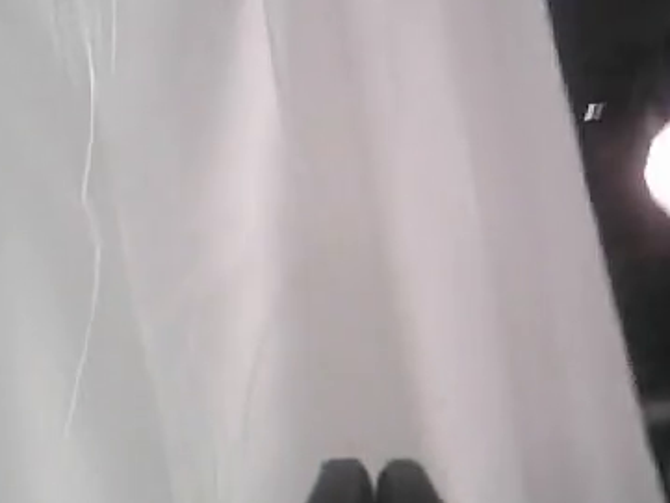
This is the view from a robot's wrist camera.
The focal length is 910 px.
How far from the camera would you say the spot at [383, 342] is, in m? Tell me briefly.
The spot at [383, 342] lies at roughly 0.551 metres from the camera.
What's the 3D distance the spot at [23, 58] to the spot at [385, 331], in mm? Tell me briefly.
The spot at [23, 58] and the spot at [385, 331] are 338 millimetres apart.
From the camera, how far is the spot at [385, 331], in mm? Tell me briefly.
Looking through the camera, the spot at [385, 331] is about 553 millimetres away.
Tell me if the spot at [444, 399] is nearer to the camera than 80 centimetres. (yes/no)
Yes.
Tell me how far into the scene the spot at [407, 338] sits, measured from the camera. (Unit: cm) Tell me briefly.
From where the picture was taken, the spot at [407, 338] is about 54.4 centimetres away.
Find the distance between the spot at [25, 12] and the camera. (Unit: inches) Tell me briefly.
The spot at [25, 12] appears at a camera distance of 26.7 inches.
